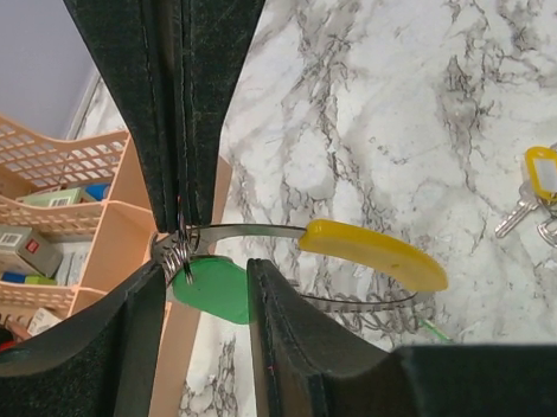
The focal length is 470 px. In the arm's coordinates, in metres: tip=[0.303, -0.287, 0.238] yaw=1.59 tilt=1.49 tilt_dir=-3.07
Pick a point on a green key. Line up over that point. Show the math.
Green key: pixel (217, 292)
Going straight down, the gripper lands at: (205, 270)
Offset right in the picture ≈ -0.001 m
Offset up in the picture ≈ -0.005 m
Picture right, in the arm's axes = (cos(yaw), sin(yaw)) = (cos(1.59), sin(1.59)) = (-0.019, 1.000)
Picture up, in the arm's axes = (-sin(yaw), cos(yaw)) = (-1.000, -0.019)
Move = offset right * picture right + offset up * picture up = -0.001 * (-0.019, 1.000) + (-0.005) * (-1.000, -0.019) = (0.005, -0.001) m
New position = tip + move = (0.303, -0.287) + (0.005, -0.001) = (0.308, -0.288) m
Length of the move = sqrt(0.005^2 + (-0.001)^2) = 0.005 m
Lined up before the move (within 0.02 m)? 0.005 < 0.02, so yes
